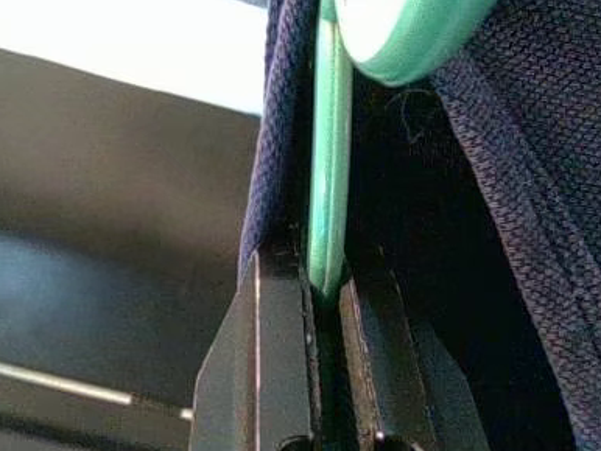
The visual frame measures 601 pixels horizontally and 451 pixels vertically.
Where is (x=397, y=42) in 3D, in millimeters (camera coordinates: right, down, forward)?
(10, -18, 60)

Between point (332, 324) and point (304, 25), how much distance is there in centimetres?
4.0

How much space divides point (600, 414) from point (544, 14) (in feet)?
0.177

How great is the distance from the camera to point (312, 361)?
0.075 m

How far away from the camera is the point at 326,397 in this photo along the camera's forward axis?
0.267 ft

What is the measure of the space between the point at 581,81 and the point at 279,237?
4.8 centimetres

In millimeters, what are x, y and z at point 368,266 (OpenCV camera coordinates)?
(9, 5, 83)

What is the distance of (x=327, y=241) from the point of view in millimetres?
84

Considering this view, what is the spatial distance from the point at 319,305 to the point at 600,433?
0.130 ft

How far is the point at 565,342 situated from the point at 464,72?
0.038 m

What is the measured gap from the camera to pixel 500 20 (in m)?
0.086

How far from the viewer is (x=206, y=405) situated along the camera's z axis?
0.072 m

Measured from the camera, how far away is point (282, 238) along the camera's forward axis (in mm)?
90

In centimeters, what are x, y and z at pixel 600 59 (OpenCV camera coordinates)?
(4.2, -2.4, 8.8)

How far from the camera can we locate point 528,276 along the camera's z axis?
3.38 inches

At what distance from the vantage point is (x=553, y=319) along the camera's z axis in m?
0.086

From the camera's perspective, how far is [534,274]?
0.086m

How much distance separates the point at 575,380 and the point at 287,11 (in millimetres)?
61
